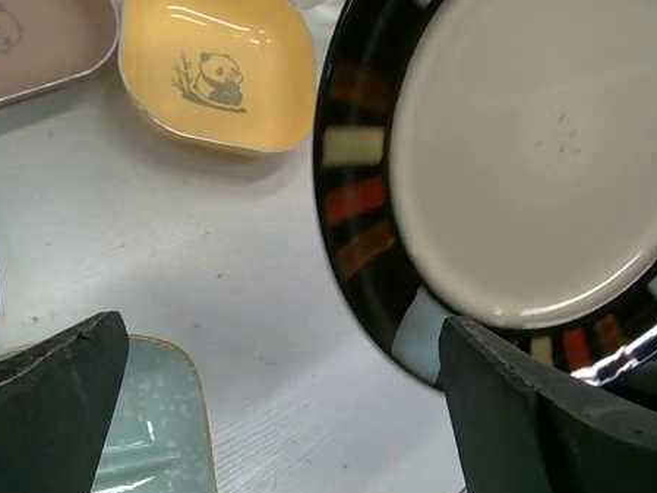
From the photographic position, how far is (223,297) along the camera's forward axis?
0.376 metres

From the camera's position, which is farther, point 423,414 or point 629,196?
point 423,414

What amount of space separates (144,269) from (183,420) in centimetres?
9.5

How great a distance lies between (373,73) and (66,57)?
10.37 inches

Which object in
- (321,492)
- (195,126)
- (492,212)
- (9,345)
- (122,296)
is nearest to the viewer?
(492,212)

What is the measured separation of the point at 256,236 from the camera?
403mm

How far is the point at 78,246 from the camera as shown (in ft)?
1.106

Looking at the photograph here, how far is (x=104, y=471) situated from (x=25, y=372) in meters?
0.241

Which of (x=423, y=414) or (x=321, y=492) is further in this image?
(x=423, y=414)

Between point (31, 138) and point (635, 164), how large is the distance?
12.85 inches

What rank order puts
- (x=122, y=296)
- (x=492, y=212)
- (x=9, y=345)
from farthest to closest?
1. (x=122, y=296)
2. (x=9, y=345)
3. (x=492, y=212)

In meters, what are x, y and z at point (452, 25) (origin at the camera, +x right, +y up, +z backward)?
(0.041, 0.074, -0.195)

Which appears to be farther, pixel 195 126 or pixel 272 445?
pixel 195 126

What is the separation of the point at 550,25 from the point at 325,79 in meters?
0.092

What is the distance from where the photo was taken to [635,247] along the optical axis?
0.862 feet

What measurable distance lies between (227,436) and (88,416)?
24.0cm

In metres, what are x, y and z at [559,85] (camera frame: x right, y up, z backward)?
(0.087, 0.061, -0.223)

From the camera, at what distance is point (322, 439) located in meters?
0.381

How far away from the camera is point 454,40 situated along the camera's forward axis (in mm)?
198

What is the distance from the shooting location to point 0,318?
0.995 ft

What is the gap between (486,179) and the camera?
224mm

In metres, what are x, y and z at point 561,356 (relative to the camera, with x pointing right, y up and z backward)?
(0.102, -0.048, -0.255)

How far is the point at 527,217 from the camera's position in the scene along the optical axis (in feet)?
0.777
